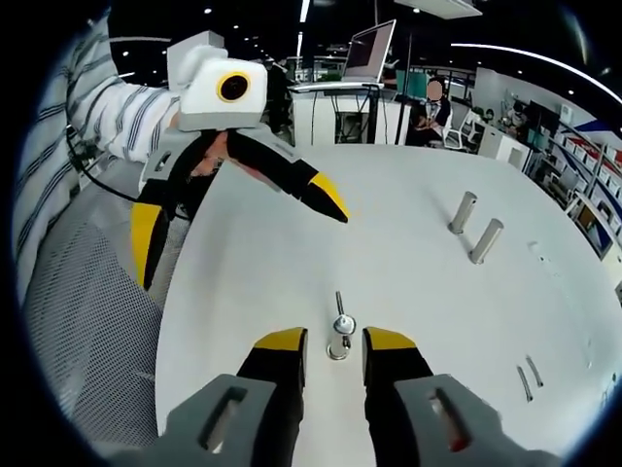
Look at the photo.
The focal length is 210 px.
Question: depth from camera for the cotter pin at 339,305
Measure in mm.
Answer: About 186 mm.

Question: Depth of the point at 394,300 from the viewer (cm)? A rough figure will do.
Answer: About 19 cm.

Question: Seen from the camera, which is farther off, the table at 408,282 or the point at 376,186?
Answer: The point at 376,186.

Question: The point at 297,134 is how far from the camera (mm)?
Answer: About 1926 mm.

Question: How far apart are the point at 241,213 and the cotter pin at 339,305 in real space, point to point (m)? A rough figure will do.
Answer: About 0.20 m.

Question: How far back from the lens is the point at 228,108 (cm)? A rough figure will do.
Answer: About 13 cm.

